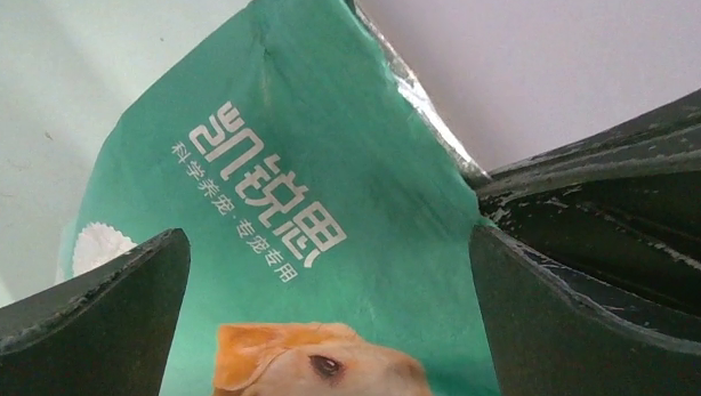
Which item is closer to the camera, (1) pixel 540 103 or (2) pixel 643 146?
(2) pixel 643 146

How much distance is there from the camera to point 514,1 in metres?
0.66

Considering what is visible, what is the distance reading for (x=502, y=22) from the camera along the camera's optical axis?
26.94 inches

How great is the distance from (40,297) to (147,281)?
2.6 centimetres

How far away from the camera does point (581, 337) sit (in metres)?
0.09

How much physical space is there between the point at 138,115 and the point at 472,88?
2.189ft

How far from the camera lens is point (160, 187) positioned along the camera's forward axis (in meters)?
0.17

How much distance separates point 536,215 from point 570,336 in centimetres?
5.7

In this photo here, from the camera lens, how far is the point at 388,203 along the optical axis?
15.7 centimetres

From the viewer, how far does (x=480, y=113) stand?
766 millimetres

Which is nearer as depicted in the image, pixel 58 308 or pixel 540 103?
pixel 58 308

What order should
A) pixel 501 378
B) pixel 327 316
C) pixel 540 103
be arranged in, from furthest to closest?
pixel 540 103
pixel 327 316
pixel 501 378

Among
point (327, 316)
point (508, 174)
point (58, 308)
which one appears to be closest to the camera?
point (58, 308)

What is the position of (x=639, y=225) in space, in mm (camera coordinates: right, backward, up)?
(75, -130, -7)

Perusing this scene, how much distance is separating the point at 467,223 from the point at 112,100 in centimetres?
44.1

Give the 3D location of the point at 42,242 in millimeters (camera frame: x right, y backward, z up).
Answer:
(-257, -400, -37)

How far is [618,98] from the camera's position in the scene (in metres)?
0.63

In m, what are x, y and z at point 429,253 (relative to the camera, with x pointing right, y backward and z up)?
(0.026, -0.162, -0.018)

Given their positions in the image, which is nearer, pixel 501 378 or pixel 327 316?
pixel 501 378

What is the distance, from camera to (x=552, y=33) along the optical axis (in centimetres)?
64.7

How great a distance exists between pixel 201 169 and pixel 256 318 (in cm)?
6.3

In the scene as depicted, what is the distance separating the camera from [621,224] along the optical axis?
0.13m

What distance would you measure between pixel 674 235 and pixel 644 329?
0.06m
